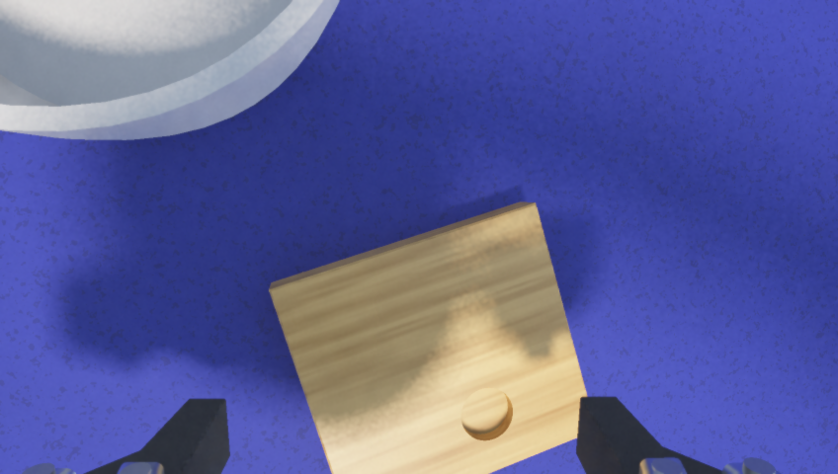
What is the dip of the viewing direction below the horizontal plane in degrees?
78
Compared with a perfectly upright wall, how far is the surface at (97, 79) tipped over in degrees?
90
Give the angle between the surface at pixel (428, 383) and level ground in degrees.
0
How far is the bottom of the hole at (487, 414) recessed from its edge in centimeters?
0.4
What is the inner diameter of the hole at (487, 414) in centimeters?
1.4
